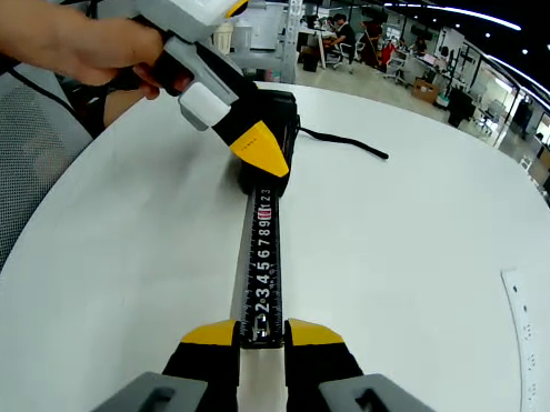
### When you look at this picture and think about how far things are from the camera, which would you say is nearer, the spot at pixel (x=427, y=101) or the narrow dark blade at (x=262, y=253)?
the narrow dark blade at (x=262, y=253)

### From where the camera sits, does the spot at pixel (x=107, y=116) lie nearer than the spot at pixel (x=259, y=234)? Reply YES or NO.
NO

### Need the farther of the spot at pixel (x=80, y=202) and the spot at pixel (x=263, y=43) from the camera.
the spot at pixel (x=263, y=43)

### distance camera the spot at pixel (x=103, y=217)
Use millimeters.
180 millimeters

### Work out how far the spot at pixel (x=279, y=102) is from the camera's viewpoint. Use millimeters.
182 millimeters

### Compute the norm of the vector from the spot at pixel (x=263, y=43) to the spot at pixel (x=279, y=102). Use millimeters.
997 millimeters

